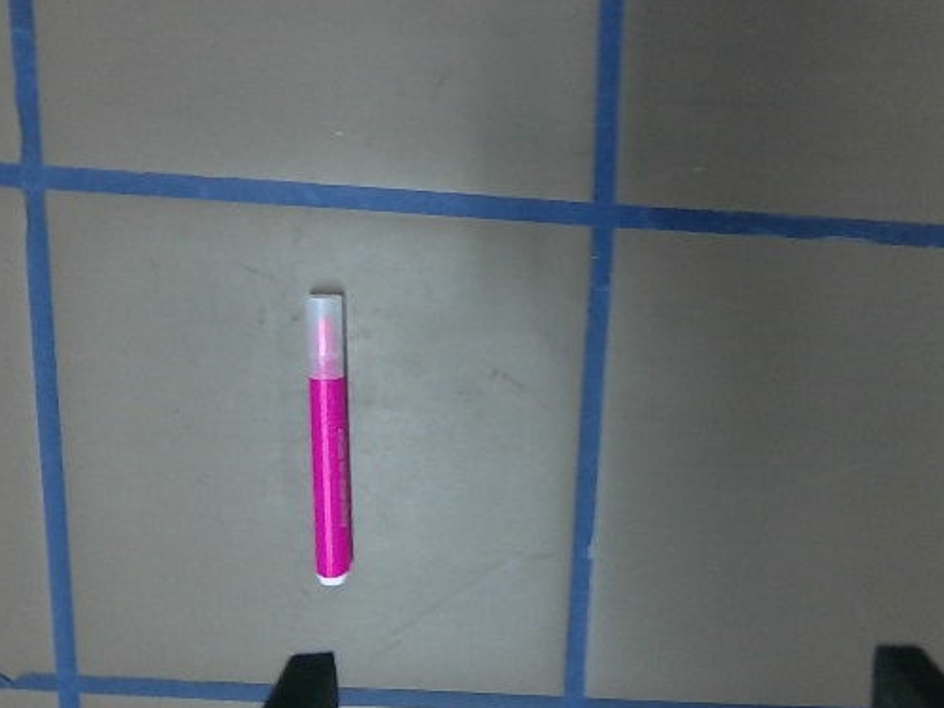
Q: Is the pen @ (331, 437) right of the gripper or left of it?
A: Left
Q: Determine the axial distance between the fingertips and the pen @ (331, 437). (in cm) A rough figure will do.
A: 23 centimetres
